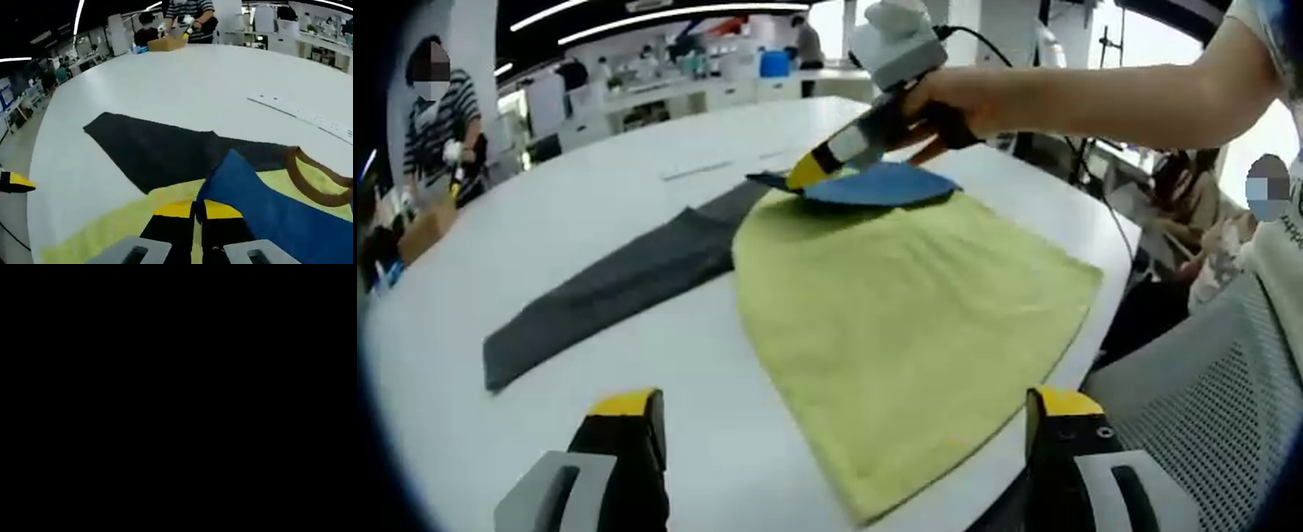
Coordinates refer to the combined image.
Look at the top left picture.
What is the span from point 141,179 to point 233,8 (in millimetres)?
3084

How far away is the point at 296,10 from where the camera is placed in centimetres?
312.2

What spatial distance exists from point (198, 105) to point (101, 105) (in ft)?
1.068

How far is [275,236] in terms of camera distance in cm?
11.0

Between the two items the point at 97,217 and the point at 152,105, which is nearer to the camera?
the point at 97,217

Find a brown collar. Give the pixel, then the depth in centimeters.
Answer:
(322, 181), 13.7 centimeters

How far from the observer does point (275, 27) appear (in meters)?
1.482

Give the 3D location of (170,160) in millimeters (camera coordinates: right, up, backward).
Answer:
(-9, -43, -238)

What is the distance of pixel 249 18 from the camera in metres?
1.728

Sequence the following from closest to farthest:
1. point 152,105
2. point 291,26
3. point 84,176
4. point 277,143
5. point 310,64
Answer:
point 277,143 → point 84,176 → point 152,105 → point 310,64 → point 291,26

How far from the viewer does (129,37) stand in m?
4.718

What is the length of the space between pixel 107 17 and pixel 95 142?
18.900 feet

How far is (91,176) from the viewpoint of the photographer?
0.790 feet

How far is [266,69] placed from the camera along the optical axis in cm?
47.5

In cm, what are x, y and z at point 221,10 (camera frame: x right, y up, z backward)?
(68.7, 201.8, -196.2)

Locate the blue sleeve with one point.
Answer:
[277, 215]

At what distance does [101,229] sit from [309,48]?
486.3cm

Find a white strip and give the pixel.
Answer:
(307, 116)

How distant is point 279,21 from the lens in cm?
137.5

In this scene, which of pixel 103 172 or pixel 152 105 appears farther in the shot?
pixel 152 105
